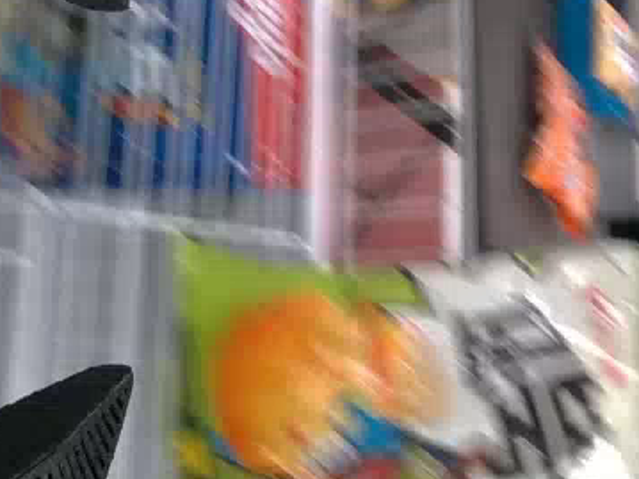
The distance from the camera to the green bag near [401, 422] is 29 centimeters.
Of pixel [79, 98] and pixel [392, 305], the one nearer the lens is pixel [392, 305].
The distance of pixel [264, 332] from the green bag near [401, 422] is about 7 centimeters.
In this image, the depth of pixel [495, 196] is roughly 112 centimeters.
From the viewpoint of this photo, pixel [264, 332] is 30 centimeters away.
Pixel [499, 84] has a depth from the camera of 116 centimeters.
